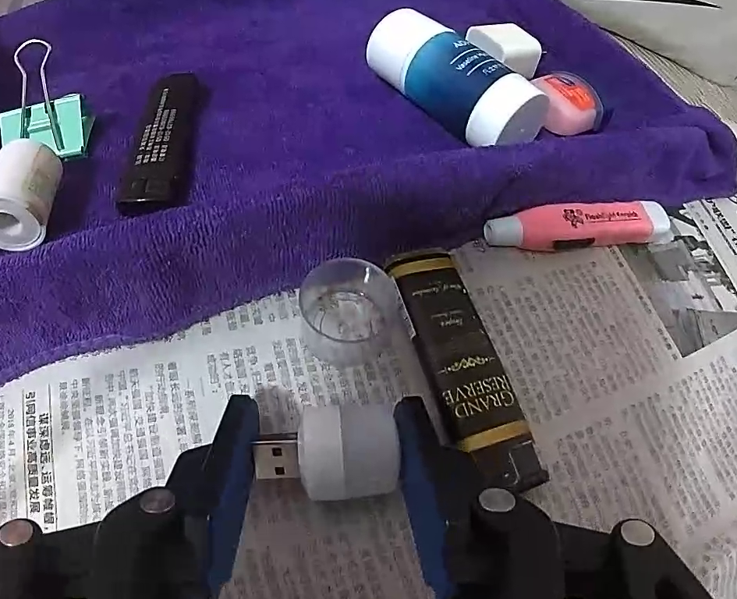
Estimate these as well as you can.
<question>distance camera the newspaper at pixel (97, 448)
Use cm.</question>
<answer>11.4 cm</answer>
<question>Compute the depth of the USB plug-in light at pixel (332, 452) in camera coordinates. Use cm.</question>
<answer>10.2 cm</answer>
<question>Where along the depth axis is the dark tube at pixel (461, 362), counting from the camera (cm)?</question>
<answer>13.0 cm</answer>
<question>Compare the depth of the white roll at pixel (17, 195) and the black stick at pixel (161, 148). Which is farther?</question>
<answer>The black stick</answer>
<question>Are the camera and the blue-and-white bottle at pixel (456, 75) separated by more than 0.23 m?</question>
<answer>No</answer>
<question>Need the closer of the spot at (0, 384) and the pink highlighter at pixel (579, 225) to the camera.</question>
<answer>The spot at (0, 384)</answer>
